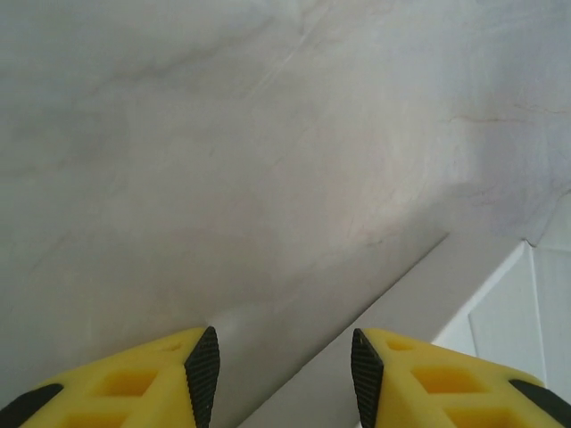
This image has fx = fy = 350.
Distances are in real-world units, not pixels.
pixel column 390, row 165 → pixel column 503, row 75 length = 8 cm
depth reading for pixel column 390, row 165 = 12 cm
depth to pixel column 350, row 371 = 10 cm
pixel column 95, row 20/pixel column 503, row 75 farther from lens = Pixel column 503, row 75
